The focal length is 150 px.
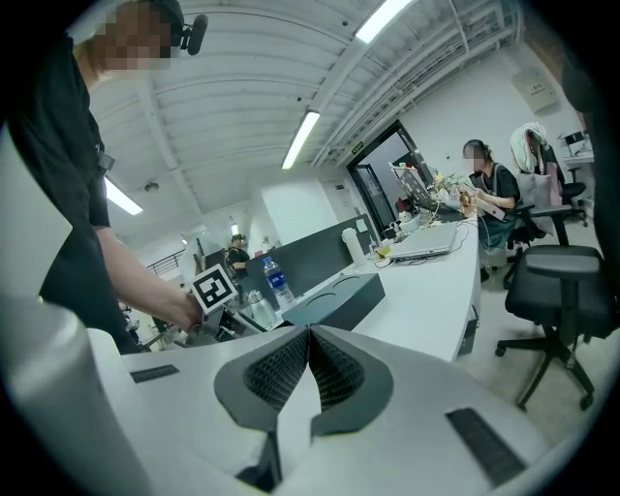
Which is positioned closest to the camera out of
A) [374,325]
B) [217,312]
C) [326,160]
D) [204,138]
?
[217,312]

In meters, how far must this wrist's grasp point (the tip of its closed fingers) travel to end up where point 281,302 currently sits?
0.44

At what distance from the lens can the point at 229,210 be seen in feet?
10.71

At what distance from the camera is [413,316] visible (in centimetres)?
23.9

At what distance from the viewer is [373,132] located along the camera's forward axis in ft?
8.25

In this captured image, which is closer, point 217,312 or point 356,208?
point 217,312

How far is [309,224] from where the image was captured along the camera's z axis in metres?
2.93

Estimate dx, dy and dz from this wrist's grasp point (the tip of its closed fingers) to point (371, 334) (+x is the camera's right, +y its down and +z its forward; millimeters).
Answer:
(127, 113, 145)

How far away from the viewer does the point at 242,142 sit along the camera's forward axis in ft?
6.14

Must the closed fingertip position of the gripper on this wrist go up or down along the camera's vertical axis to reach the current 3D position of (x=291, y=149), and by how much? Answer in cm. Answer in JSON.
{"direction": "up", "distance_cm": 157.1}

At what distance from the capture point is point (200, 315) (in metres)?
0.21

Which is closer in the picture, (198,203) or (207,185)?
(207,185)

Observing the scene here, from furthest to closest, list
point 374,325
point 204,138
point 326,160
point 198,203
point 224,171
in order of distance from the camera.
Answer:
1. point 326,160
2. point 198,203
3. point 224,171
4. point 204,138
5. point 374,325

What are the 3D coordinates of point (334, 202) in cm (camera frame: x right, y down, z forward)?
(58.1, -110.2, 333.5)

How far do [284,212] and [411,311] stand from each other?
2713mm

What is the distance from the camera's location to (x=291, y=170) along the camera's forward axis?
2.94 meters

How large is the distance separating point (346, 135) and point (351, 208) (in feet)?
5.64

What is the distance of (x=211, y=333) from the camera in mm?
201

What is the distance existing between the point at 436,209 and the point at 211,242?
4003 mm

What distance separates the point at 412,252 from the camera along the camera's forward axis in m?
0.48

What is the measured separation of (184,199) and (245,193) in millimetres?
1375

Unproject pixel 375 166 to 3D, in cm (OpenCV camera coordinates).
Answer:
(173.2, -222.0, 339.9)

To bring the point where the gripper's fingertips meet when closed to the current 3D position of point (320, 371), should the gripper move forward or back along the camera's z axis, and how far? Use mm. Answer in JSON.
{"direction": "back", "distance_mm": 22}

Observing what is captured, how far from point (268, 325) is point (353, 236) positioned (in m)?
0.56

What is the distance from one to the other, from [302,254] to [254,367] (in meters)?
0.63

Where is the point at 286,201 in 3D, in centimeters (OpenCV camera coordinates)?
(-46.5, -96.0, 278.6)
